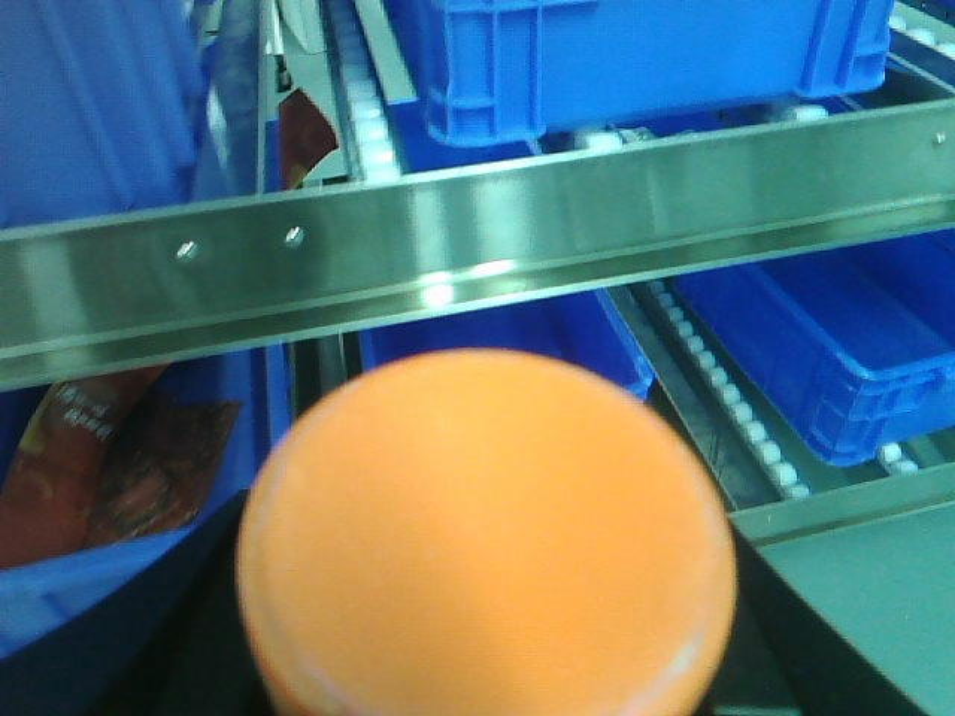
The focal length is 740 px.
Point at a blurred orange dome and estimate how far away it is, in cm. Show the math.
Pixel: (487, 537)
Endpoints: (239, 532), (730, 532)
Apparent size = 730 - 239 = 491 px
Actual size: about 5.6 cm
Distance from the camera = focal length * actual size / apparent size = 740 * 5.6 / 491 = 8.4 cm
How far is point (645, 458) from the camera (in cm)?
8.8
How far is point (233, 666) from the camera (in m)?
0.086
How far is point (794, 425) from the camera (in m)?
0.917
